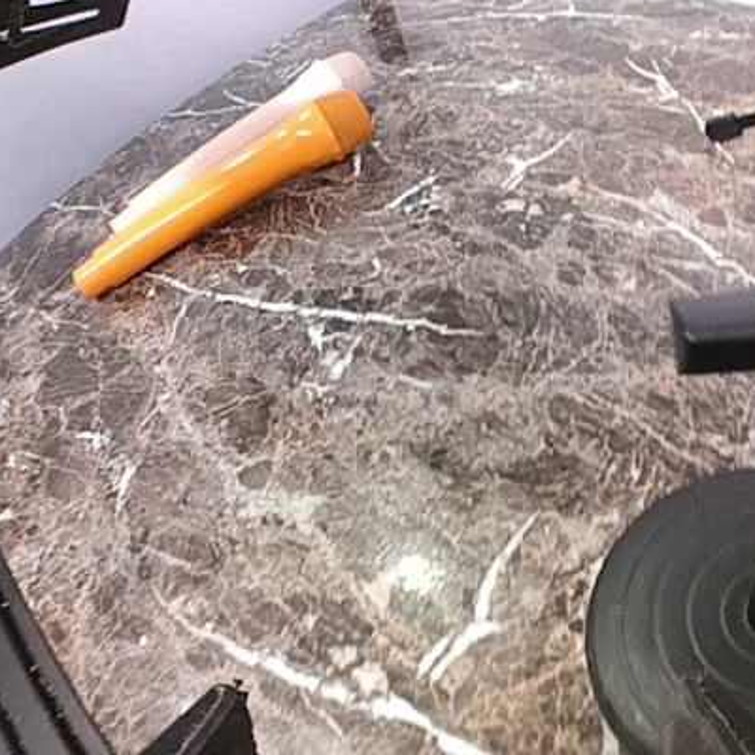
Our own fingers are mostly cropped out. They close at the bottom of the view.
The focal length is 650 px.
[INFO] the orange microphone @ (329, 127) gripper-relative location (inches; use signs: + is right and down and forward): [-3.4, -3.0, +14.5]
